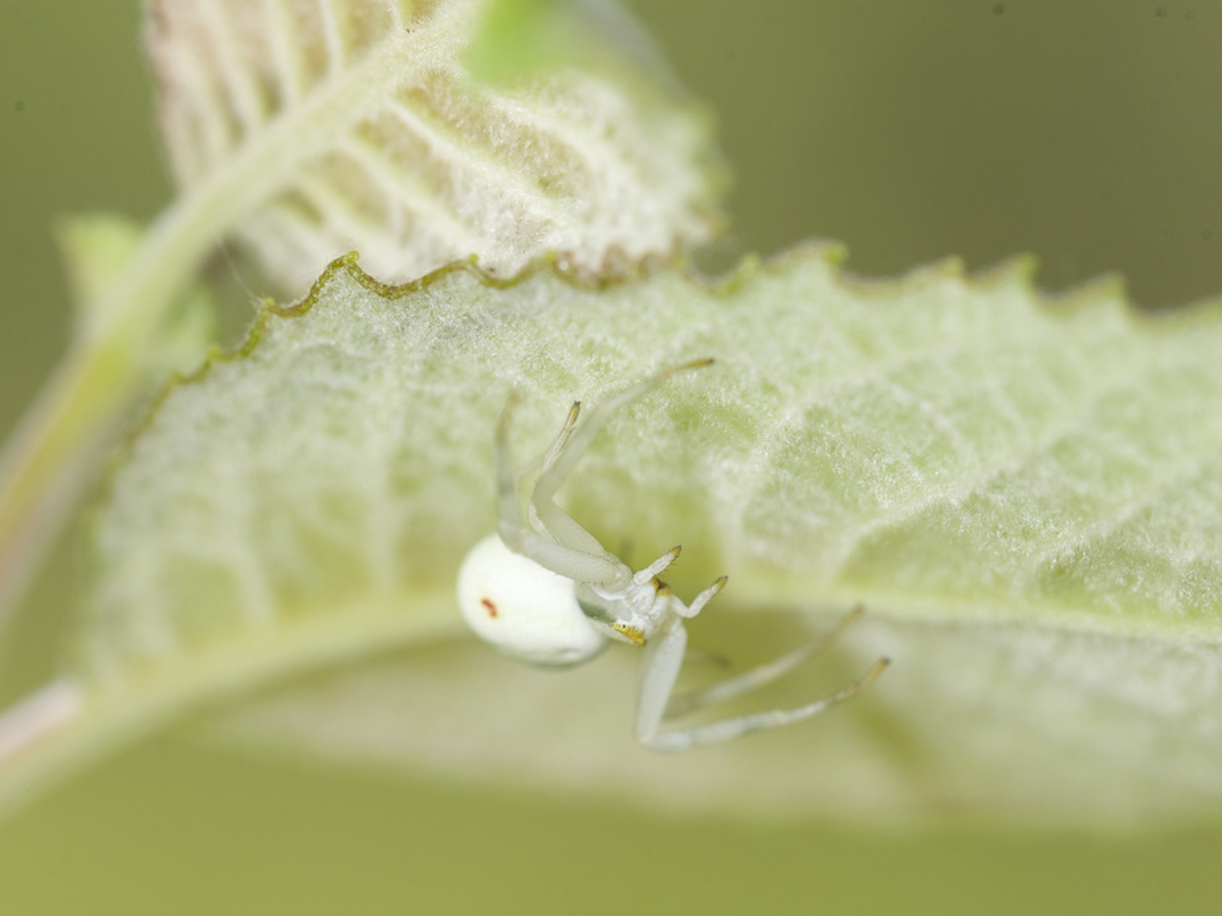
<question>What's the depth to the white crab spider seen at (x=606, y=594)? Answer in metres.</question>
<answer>0.088 metres</answer>
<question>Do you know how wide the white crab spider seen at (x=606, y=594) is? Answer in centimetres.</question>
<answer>1.4 centimetres</answer>
